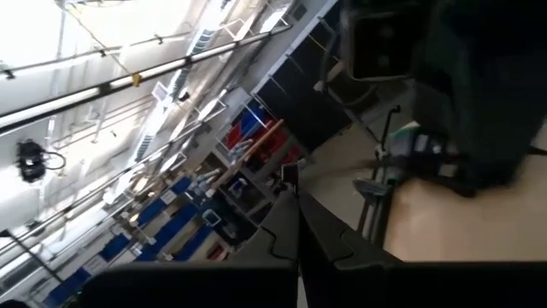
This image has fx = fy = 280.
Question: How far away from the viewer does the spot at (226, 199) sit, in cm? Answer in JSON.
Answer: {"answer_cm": 362.0}

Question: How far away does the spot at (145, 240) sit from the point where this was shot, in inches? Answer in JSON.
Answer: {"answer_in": 164.8}

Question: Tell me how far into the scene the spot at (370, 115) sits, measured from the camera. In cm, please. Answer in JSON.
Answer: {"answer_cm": 336.0}

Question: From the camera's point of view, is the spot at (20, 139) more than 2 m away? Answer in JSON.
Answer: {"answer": true}

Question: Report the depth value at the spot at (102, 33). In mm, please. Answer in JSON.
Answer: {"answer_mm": 2857}

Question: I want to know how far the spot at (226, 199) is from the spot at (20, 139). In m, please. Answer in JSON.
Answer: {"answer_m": 2.417}

